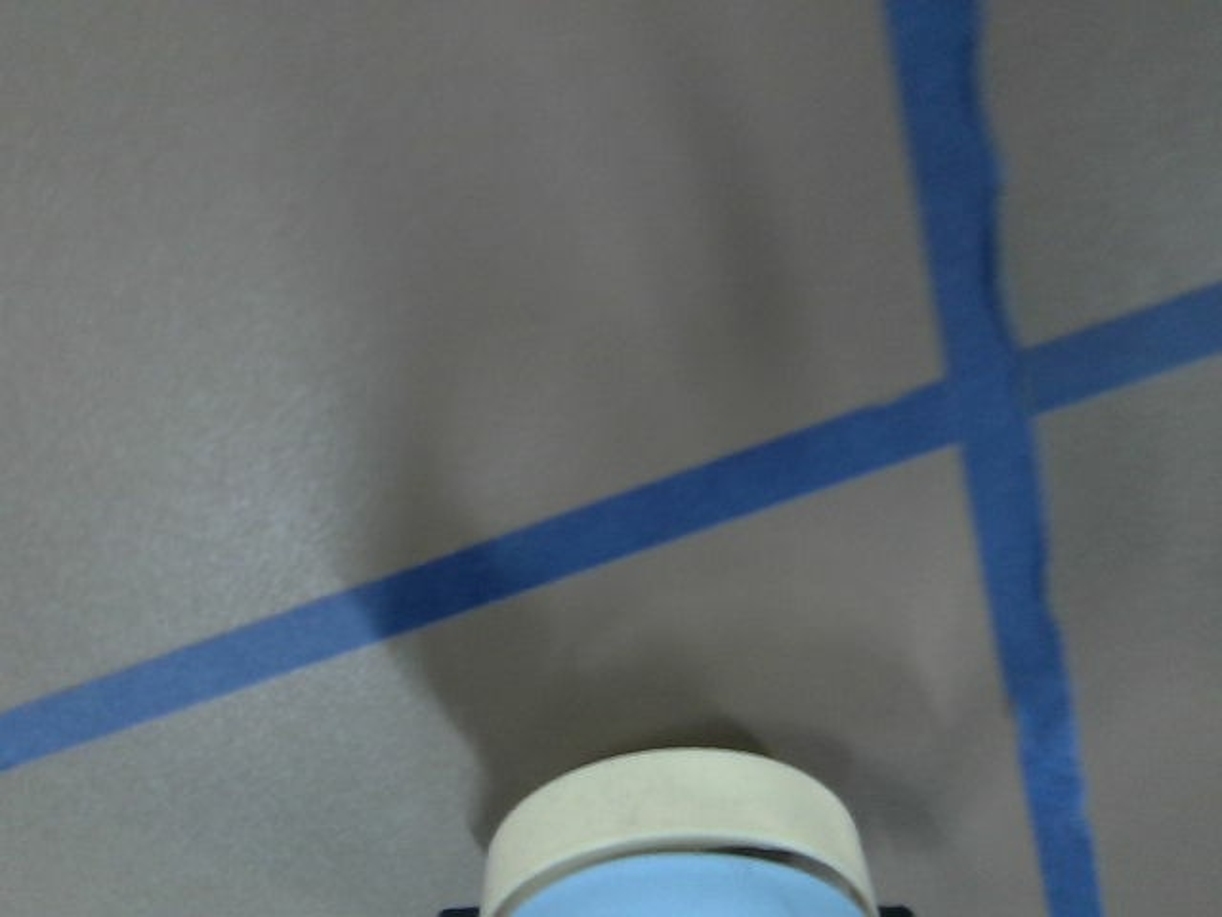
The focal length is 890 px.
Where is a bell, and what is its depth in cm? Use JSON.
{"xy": [673, 843], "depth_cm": 12.6}
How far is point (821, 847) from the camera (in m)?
0.130
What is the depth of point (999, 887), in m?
0.184
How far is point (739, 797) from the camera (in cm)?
13.1
